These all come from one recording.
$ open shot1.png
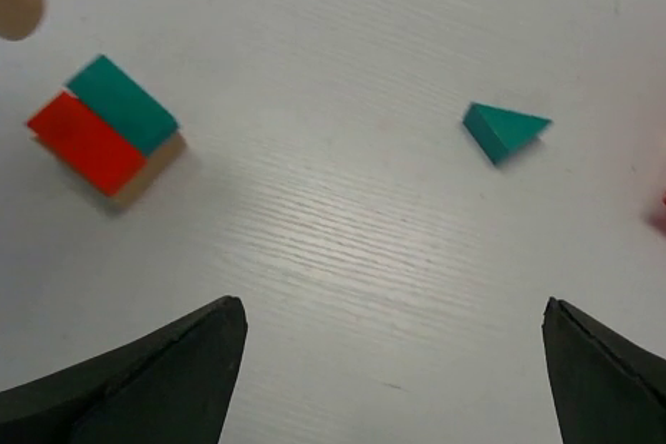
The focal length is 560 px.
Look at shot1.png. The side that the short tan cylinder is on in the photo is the left.
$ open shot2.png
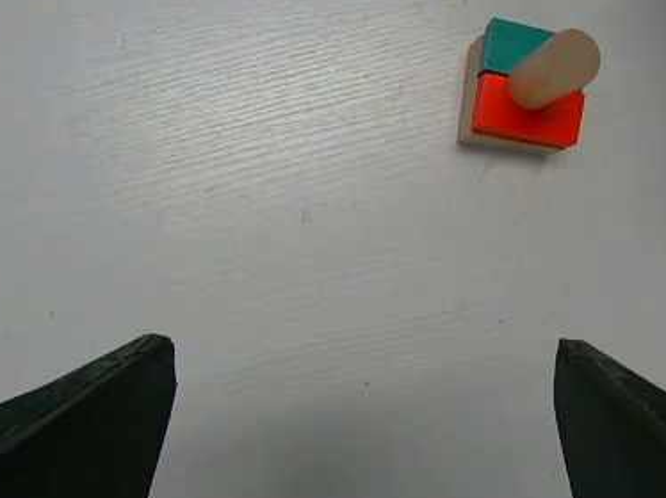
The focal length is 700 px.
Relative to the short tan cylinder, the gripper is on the left.
